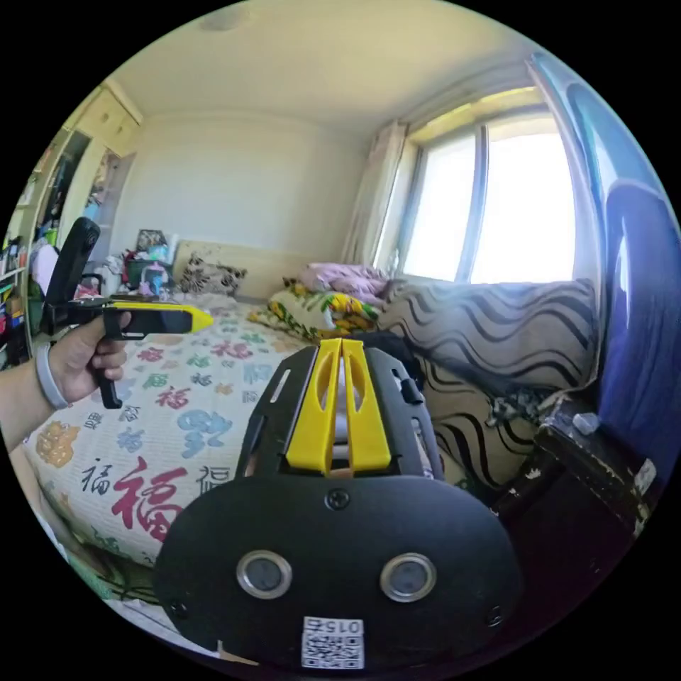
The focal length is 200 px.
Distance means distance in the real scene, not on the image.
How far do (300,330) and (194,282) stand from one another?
1.135 m

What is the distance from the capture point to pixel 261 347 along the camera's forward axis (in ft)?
3.058

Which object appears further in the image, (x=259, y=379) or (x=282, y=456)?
(x=259, y=379)

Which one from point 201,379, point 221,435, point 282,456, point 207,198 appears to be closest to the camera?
point 282,456

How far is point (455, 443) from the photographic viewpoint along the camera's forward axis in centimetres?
47.4

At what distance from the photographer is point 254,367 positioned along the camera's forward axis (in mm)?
740

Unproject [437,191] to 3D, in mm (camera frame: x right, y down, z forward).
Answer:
(750, -1207, 1186)

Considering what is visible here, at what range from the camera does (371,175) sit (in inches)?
58.41

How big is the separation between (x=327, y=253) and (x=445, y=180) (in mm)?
1355

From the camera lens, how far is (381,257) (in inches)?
60.04

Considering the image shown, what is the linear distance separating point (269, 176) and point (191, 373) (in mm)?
2091

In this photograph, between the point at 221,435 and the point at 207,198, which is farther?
the point at 207,198

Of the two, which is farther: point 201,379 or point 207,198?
point 207,198

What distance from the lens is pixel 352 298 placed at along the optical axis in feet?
3.662

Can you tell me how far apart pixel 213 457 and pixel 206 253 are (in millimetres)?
2001

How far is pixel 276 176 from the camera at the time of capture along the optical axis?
156.9 centimetres

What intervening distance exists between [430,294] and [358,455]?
82.8 cm

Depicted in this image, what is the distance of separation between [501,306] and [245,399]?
2.634ft

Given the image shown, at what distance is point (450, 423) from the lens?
50.7 cm

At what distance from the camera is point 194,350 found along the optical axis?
2.376 feet

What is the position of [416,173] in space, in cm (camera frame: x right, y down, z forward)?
(66.7, -153.3, 131.0)

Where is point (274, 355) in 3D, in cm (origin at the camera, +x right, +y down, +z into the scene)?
(-31.3, 4.4, 89.3)

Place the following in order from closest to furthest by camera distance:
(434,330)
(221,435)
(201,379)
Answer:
(221,435) → (201,379) → (434,330)
